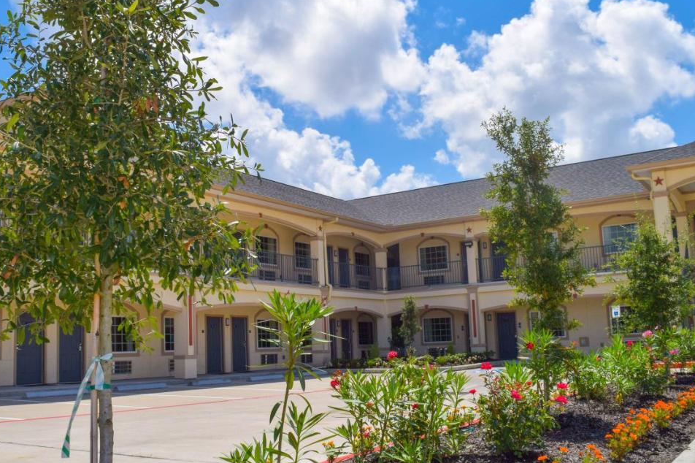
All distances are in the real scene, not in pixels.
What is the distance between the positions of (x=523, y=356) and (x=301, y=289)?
17.8 metres

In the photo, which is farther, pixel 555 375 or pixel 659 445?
pixel 555 375

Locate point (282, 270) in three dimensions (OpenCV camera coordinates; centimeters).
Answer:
(-262, 158, 2926)

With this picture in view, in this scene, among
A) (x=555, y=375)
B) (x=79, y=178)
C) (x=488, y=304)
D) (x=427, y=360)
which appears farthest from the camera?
(x=488, y=304)

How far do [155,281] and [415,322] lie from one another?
13511 millimetres

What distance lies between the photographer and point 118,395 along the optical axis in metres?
19.0

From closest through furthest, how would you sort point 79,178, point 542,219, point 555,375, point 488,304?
point 79,178
point 555,375
point 542,219
point 488,304

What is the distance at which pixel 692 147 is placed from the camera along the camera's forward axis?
27001 mm

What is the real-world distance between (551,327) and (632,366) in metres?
1.46

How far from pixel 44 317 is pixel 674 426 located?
8.43 meters

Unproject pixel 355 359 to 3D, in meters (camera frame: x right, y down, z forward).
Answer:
(0.34, 5.42, 30.75)

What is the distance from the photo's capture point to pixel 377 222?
35342mm

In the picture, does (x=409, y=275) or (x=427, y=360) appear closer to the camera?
(x=427, y=360)

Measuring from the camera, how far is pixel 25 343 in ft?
67.2

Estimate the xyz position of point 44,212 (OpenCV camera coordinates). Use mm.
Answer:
(-1660, -106, 3888)

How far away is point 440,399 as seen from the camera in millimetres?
6706

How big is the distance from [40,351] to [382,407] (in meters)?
17.8

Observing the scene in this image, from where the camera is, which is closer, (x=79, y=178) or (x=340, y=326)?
(x=79, y=178)

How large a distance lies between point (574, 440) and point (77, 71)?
6.90 m

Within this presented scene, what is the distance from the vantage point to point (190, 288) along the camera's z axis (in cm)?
445

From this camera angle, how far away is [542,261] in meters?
12.6

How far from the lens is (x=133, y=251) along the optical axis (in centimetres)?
403

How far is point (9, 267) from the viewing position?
4066 millimetres
